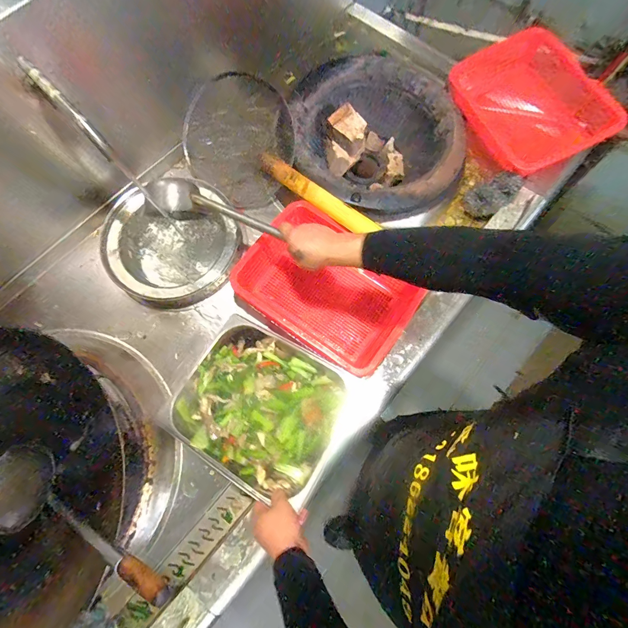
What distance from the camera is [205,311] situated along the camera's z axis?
76.8 cm

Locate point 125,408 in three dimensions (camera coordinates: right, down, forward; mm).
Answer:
(-360, 179, 631)

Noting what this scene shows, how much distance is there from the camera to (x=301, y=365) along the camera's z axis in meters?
0.67

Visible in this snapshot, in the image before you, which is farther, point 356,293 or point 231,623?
point 231,623

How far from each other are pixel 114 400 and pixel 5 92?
65.7 cm

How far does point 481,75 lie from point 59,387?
1321mm

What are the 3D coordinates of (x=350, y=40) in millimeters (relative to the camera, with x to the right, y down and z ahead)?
(117, -875, 1061)

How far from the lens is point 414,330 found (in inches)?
28.07

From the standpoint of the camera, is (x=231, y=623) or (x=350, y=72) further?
(x=231, y=623)

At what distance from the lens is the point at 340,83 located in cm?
89.3

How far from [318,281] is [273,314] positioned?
151 mm

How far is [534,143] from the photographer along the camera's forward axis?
3.093ft

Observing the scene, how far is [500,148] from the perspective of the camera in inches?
32.74

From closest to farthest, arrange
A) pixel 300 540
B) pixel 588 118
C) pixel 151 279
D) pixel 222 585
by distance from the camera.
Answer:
pixel 300 540 → pixel 222 585 → pixel 151 279 → pixel 588 118

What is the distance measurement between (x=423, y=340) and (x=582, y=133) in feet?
2.20

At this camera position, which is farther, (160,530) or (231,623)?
(231,623)

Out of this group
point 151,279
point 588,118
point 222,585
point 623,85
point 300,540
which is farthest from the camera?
point 623,85

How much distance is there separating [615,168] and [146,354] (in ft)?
5.25

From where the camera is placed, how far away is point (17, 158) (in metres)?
0.74

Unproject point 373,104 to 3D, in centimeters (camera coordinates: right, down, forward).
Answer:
(16.2, -57.2, 90.3)

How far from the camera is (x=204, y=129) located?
0.85 meters

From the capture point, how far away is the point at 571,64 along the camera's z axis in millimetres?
887

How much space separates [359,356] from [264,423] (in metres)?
0.28
